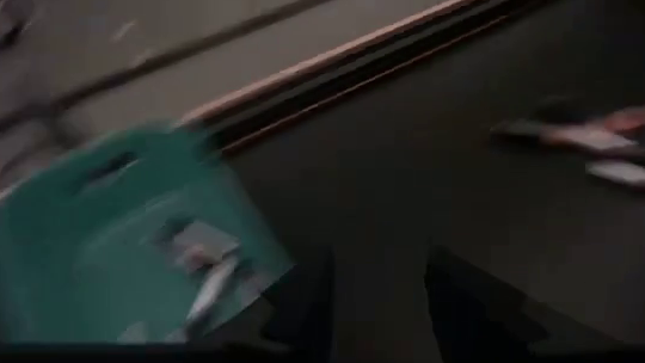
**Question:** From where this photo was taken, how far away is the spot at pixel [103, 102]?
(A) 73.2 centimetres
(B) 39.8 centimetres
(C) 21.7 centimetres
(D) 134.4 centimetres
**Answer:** D

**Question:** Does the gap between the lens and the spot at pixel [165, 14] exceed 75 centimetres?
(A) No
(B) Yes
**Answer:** B

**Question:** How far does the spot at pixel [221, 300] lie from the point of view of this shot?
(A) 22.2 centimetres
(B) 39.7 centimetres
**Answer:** A

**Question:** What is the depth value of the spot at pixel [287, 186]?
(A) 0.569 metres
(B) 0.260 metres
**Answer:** B

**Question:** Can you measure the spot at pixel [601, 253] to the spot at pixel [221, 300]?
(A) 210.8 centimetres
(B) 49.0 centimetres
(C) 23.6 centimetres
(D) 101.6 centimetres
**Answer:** C

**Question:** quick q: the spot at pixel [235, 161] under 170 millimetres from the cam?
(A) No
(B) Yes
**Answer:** A

